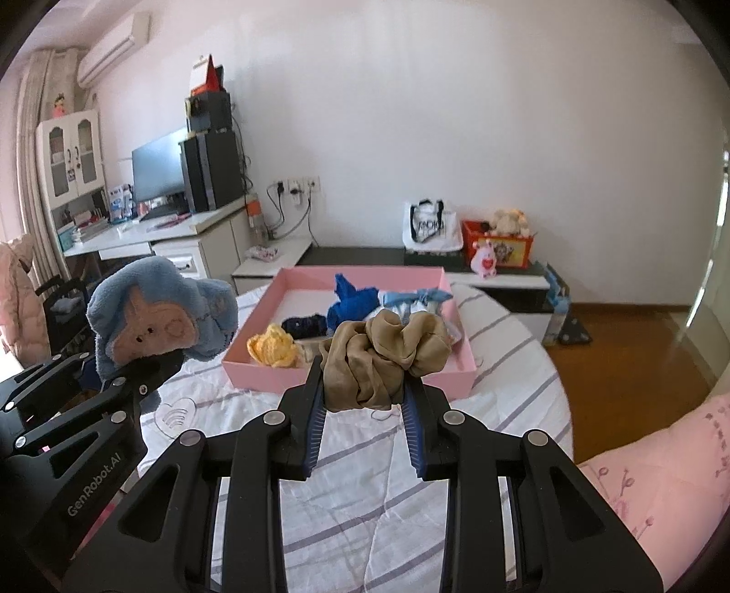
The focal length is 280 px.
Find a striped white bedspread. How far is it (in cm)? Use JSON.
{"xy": [363, 526], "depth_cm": 19.1}
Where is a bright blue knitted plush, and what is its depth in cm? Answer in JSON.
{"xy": [356, 303], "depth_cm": 41.8}
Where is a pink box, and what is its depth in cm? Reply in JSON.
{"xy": [300, 291], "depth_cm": 54.6}
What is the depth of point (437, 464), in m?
0.06
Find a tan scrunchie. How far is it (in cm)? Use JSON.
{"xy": [368, 357], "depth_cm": 9.8}
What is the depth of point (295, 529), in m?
0.19
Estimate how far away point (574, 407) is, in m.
1.03
